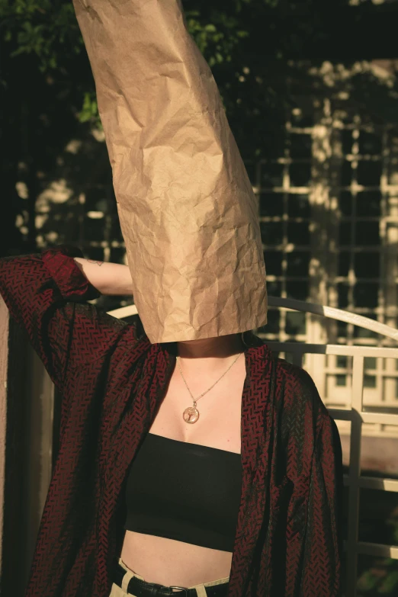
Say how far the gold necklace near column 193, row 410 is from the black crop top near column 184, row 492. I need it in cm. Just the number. 15.2
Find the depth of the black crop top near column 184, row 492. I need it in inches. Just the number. 56.3
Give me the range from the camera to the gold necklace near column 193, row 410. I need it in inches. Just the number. 59.0
